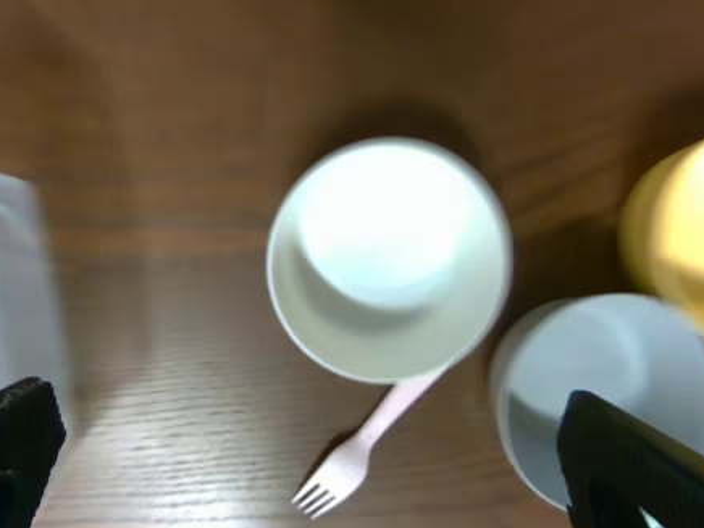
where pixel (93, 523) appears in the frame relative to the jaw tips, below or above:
below
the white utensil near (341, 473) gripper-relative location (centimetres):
2 to the right, 18 down, 15 forward
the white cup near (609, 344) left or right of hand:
right
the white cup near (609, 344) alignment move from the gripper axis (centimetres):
18 to the right, 12 down
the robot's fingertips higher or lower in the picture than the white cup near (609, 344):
lower
